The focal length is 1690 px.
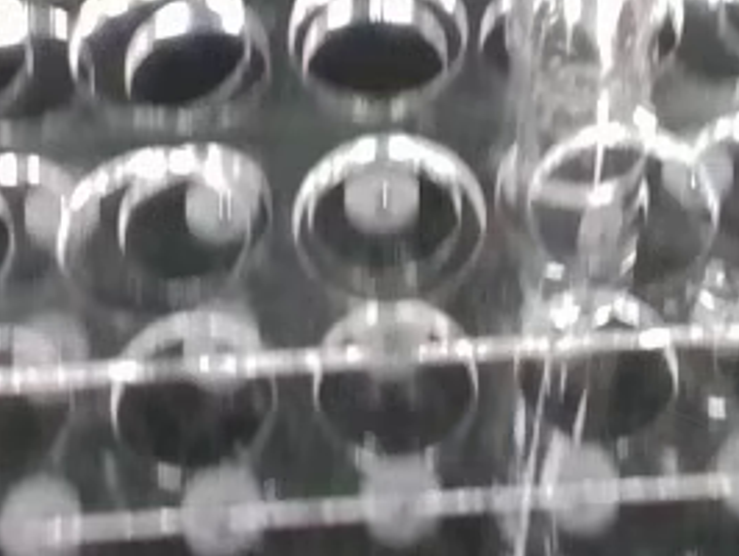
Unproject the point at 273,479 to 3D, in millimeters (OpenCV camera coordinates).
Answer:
(-13, 28, 237)

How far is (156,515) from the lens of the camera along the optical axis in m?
0.235

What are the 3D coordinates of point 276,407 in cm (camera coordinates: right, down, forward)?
(-1.3, 1.9, 24.5)

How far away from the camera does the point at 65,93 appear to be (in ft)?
0.889

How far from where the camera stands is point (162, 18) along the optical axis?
0.277 m

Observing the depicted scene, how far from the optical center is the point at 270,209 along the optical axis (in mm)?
260

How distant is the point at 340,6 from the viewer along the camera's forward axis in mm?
277

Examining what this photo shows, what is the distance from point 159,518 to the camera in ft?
0.768

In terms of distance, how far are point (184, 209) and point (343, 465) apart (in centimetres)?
5.0

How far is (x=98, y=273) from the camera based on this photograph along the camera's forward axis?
0.256 m

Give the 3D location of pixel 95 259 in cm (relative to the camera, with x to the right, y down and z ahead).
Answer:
(-4.1, -0.3, 25.7)

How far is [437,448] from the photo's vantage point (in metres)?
0.240

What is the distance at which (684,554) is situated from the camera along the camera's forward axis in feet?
0.752
